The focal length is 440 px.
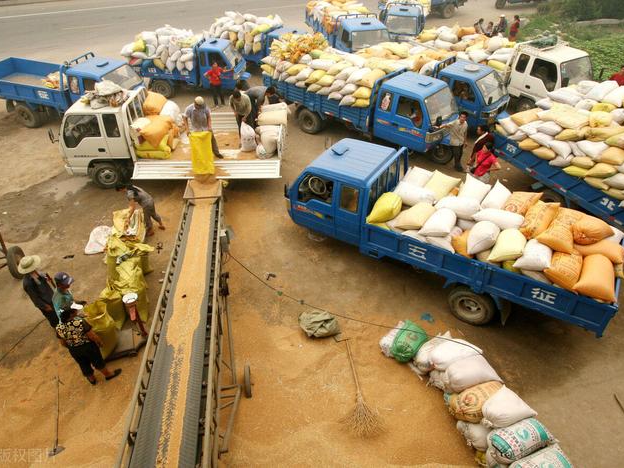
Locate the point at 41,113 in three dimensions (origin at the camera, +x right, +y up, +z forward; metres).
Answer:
(-7.73, 3.44, 12.68)

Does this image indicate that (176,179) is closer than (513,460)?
No

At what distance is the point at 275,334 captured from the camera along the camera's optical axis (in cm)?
669

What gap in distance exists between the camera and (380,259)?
7.92 meters

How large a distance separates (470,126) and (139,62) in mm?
10064

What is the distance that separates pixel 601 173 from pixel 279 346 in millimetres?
6140

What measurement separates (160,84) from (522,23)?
53.6ft

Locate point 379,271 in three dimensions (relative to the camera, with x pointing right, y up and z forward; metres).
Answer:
(1.20, -0.67, 7.85)

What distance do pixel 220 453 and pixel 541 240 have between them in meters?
4.76

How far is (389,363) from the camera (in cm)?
620

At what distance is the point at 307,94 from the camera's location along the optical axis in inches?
463

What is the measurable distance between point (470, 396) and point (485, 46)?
11867mm

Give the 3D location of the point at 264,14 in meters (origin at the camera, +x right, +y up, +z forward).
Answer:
(-2.47, 11.42, 23.03)

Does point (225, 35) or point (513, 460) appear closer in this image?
point (513, 460)

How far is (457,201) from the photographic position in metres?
6.71

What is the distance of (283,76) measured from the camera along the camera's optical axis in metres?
12.0

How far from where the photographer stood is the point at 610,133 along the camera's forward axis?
25.3 feet

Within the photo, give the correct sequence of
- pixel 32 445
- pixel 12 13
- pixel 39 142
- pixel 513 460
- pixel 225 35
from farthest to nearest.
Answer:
pixel 12 13, pixel 225 35, pixel 39 142, pixel 32 445, pixel 513 460

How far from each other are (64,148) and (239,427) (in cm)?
721

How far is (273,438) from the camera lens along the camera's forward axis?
5.27m

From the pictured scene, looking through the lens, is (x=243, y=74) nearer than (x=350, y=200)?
No

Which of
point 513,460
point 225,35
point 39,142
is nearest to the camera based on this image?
point 513,460

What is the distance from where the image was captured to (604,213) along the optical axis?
308 inches
